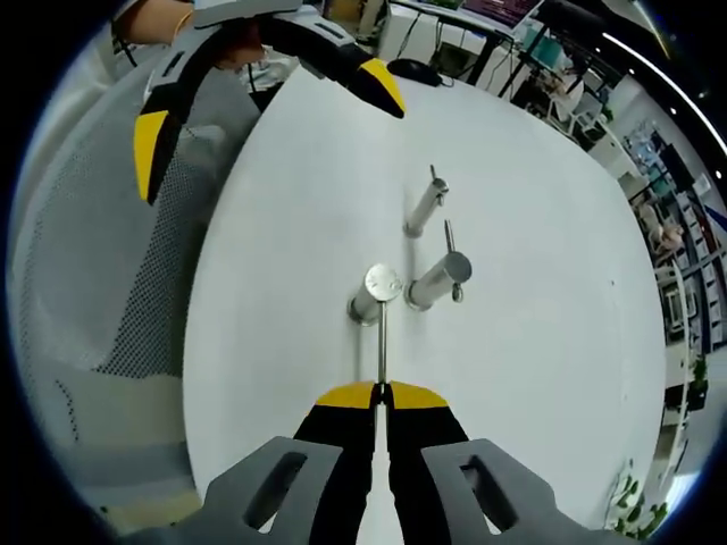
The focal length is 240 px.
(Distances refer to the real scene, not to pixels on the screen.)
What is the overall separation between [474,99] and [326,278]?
47.9 cm

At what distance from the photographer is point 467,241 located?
0.723 ft

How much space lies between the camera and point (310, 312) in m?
0.17

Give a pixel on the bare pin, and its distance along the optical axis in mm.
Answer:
[375, 288], 118 mm

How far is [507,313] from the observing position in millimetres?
203

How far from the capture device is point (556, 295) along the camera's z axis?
0.23 m

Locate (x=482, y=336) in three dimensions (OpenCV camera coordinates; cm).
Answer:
(9.2, 5.1, 19.0)

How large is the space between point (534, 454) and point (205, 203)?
0.42 m

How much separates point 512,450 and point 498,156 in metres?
0.38

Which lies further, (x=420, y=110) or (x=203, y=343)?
(x=420, y=110)

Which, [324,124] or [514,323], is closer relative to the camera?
[514,323]

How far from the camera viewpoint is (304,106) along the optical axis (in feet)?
0.83

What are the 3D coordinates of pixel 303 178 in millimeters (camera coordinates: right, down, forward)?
(-68, -94, 208)

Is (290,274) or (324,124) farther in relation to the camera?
(324,124)

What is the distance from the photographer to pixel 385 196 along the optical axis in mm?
219

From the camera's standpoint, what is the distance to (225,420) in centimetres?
12.7

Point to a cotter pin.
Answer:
[382, 341]

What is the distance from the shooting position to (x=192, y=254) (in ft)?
0.57

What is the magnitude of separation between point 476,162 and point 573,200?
24.0 centimetres
